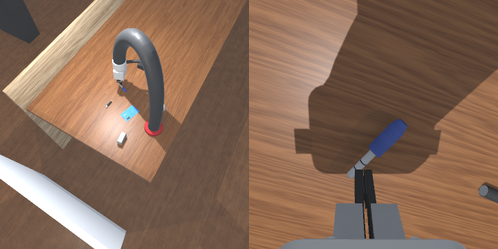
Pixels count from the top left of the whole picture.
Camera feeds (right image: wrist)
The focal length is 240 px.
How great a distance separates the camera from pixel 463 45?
0.171 metres

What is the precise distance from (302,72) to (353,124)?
0.054 m

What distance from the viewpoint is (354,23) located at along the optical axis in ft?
0.518

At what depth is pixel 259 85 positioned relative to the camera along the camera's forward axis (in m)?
0.166

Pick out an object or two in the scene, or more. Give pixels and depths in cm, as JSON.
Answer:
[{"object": "plug", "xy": [380, 144], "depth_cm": 18.0}]

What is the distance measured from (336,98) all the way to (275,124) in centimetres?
5.1

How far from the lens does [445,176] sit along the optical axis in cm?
21.2

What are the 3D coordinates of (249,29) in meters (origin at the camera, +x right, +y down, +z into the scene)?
(-0.081, -0.061, 0.152)

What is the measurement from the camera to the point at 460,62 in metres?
0.175

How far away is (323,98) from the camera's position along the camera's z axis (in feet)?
0.574

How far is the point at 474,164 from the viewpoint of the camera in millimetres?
210

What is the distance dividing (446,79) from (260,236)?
0.698 ft

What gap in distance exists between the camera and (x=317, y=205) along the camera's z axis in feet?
0.694

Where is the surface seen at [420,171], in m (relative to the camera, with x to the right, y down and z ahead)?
(0.039, 0.039, 0.207)

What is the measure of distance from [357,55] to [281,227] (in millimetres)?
168
